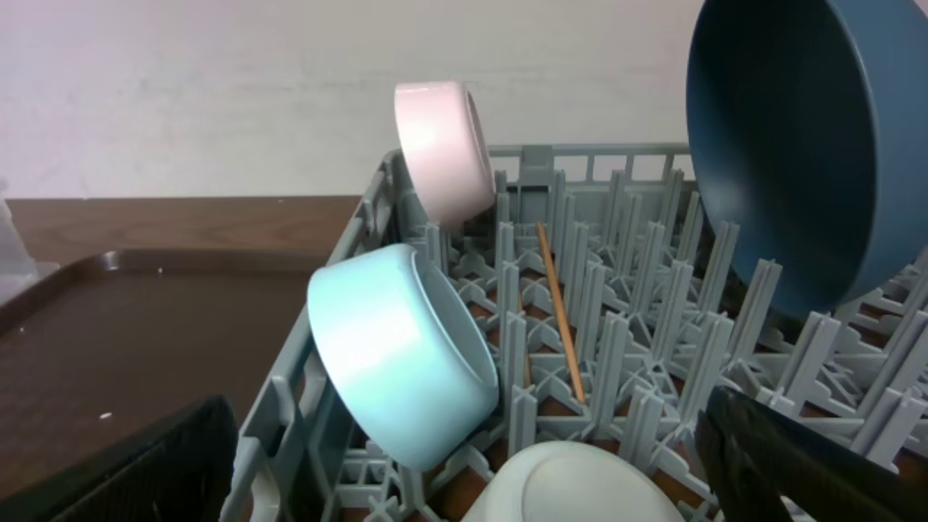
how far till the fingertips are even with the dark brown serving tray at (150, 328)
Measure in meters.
about 0.257 m
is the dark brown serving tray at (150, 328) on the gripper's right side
nope
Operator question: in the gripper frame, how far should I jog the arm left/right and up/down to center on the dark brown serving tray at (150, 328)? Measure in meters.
0.261 m to the left; 0.144 m down
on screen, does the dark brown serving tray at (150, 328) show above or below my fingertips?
above
